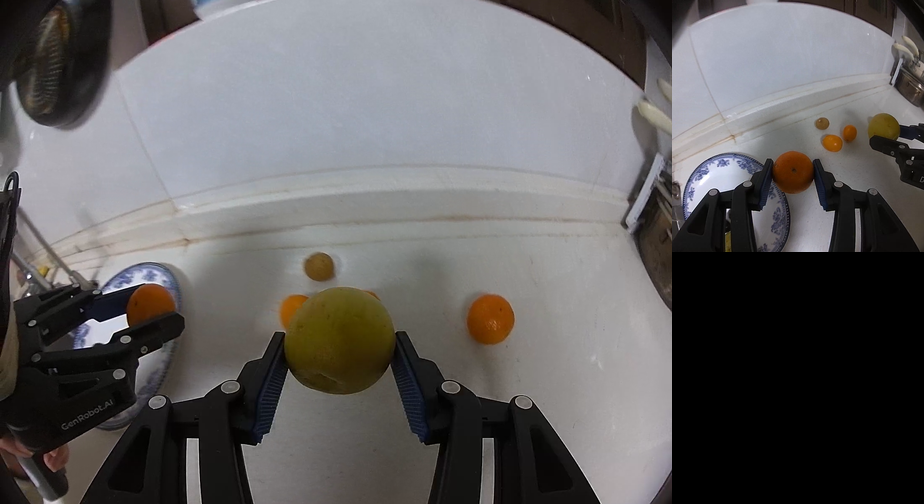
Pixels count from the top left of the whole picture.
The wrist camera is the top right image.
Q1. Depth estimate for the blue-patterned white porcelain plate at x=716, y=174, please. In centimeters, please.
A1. That's 16.9cm.

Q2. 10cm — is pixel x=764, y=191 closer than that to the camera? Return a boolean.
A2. True

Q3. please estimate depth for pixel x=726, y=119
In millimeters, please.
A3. The camera is 209mm from pixel x=726, y=119.

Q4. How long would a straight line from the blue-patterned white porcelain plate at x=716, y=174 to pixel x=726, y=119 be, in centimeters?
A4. My estimate is 11.0cm.

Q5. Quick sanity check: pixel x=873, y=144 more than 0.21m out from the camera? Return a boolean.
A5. False

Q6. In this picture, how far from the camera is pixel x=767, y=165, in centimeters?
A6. Close to 9.8cm.

